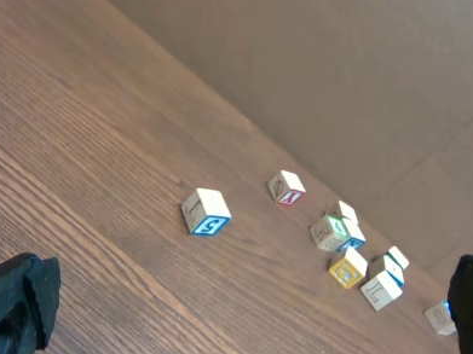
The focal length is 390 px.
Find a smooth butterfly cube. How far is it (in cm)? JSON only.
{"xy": [350, 263], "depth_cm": 44.4}
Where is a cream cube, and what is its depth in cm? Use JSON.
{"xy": [205, 208], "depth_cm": 34.6}
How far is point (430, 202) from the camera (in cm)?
62.1
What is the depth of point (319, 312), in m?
0.388
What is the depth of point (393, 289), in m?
0.455
